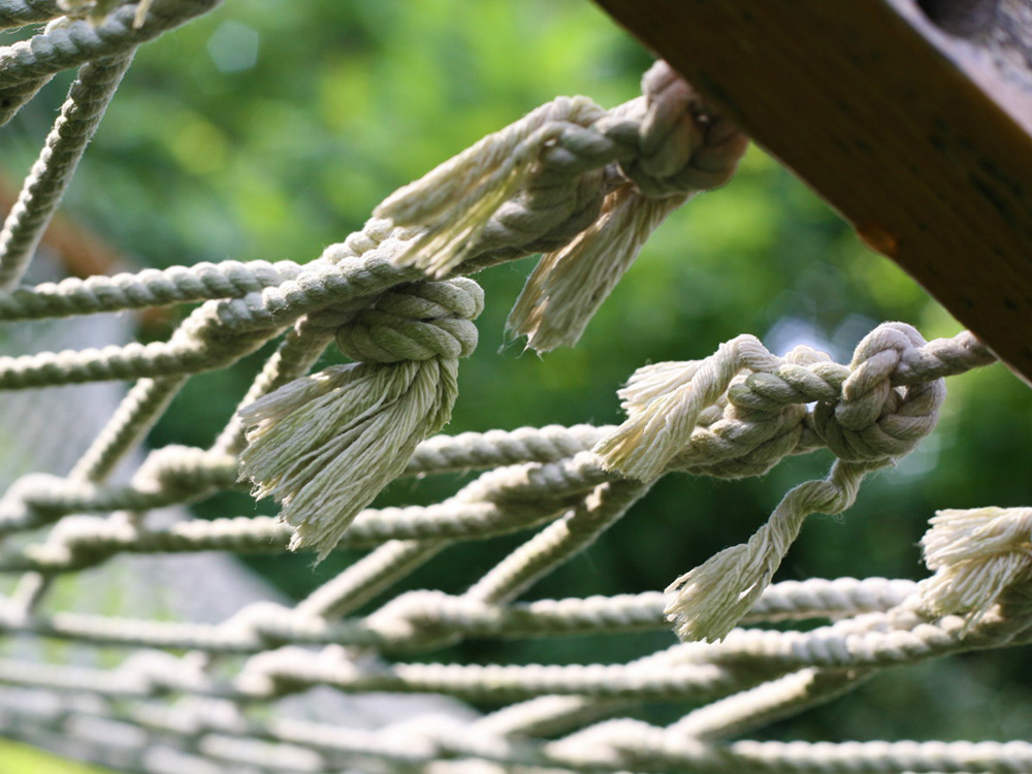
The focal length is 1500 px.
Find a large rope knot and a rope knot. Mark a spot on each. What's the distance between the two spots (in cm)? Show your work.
Large rope knot: at (771, 428), depth ≈ 49.1 cm
Rope knot: at (360, 409), depth ≈ 47.9 cm
Offset across the image ≈ 13.4 cm
Depth offset = 49.1 - 47.9 = 1.2 cm
Total distance = √(offset across the image² + depth offset²) = √(13.4² + 1.2²) = 13.5 cm
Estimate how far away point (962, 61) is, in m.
0.380
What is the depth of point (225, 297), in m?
0.532
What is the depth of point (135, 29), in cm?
45.8
